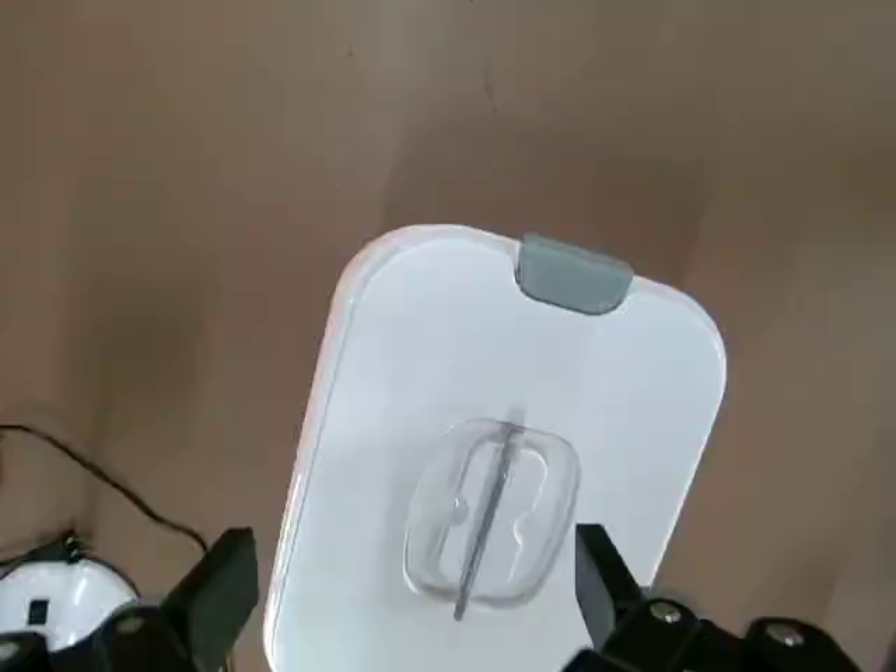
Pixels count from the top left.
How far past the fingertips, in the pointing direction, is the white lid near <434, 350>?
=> About 155 millimeters.
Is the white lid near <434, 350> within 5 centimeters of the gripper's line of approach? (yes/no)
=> Yes.
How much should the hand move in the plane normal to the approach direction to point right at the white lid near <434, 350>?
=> 1 millimeter to the left, then 30 millimeters up.
